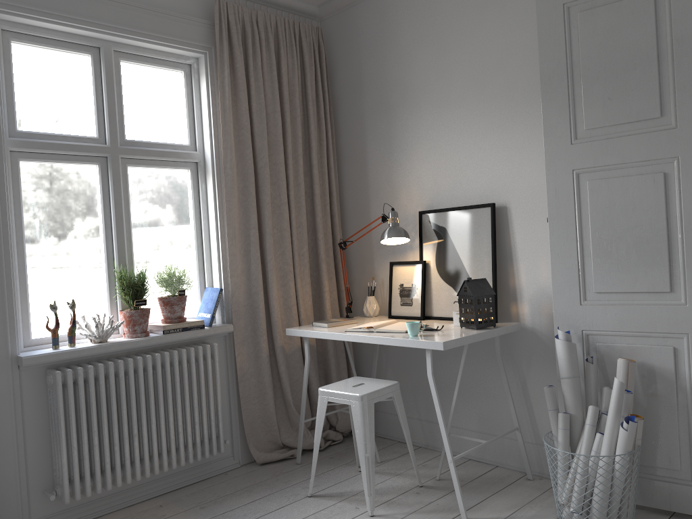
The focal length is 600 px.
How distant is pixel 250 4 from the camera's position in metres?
3.62

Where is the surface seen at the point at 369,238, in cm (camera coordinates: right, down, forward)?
(15, -12, 379)

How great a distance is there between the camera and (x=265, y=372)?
3425 mm

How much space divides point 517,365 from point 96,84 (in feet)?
8.49

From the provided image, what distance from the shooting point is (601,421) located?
2.49m

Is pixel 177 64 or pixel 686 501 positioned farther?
pixel 177 64

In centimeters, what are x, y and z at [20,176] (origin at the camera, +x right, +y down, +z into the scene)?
(-152, -38, 280)

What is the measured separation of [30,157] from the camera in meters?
2.82

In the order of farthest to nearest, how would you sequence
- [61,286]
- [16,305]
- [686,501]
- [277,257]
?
[277,257] → [61,286] → [16,305] → [686,501]

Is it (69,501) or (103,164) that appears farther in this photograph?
(103,164)

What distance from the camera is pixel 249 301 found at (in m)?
3.42

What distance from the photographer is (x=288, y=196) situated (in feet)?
11.9

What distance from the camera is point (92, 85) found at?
305cm

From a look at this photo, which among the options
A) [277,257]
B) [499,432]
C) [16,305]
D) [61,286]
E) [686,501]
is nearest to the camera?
[686,501]

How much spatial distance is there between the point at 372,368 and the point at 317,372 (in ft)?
1.13

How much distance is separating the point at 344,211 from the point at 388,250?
45 cm

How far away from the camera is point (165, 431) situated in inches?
118

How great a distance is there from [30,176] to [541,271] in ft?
8.22

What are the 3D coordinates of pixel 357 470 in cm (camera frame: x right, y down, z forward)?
(6, 116, 325)

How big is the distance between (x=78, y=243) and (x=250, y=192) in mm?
946

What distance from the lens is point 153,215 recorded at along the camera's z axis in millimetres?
3266

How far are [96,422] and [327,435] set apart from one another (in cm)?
143

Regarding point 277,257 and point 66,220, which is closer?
point 66,220
